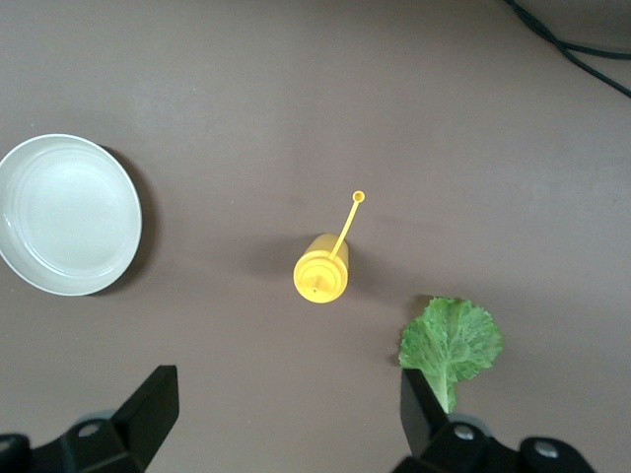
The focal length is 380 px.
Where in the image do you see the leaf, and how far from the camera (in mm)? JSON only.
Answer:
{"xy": [451, 343], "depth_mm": 454}

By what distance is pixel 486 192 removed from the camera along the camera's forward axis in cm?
44.7

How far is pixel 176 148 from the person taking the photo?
47.0 centimetres

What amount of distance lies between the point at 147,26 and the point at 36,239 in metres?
0.305

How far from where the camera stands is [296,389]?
0.498 metres

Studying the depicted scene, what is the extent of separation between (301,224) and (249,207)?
6.7 centimetres

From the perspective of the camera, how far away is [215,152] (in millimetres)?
466

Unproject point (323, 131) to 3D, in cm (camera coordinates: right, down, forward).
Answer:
(0.7, -12.7, 45.3)

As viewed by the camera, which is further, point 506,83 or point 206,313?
point 206,313

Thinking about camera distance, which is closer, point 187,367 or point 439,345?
point 439,345

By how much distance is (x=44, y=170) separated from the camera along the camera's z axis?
477 millimetres

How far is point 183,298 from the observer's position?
0.494m

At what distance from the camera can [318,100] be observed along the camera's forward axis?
0.449 meters

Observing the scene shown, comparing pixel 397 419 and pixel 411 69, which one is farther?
pixel 397 419

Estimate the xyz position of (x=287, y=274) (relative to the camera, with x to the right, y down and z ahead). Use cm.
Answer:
(-3.8, 4.5, 47.9)

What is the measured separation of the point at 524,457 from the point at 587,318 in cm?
45.5

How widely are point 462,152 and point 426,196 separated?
6.6 cm

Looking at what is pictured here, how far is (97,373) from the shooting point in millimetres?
518
